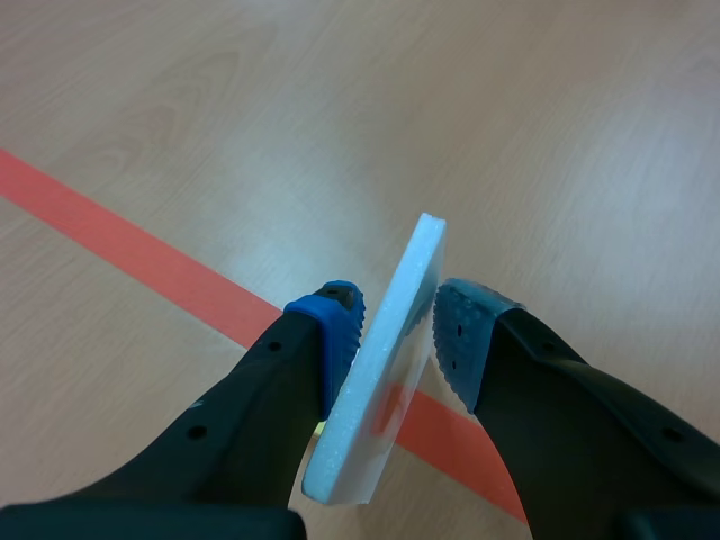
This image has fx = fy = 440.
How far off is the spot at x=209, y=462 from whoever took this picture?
That's 2.5 inches.
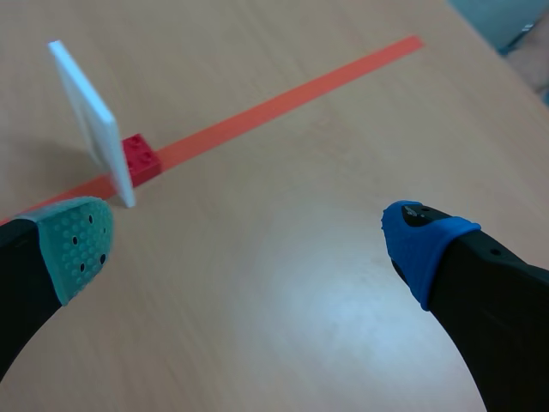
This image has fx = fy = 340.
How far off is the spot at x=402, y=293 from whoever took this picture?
That's 11.2 inches.
